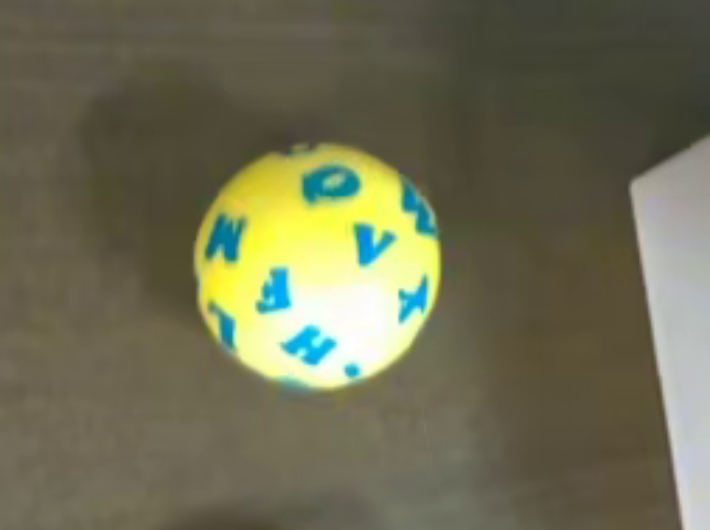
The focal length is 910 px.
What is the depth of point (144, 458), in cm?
26.8
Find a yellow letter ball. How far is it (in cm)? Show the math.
Location: (315, 245)
Opposite edges: (262, 374), (370, 158)
Size in the image = sqrt((370 - 262)^2 + (374 - 158)^2) = 241 px
Physical size: about 6.2 cm
Distance = focal length * physical size / size in the image = 910 * 6.2 / 241 = 23.4 cm
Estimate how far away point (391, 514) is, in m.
0.281
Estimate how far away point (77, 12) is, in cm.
28.3
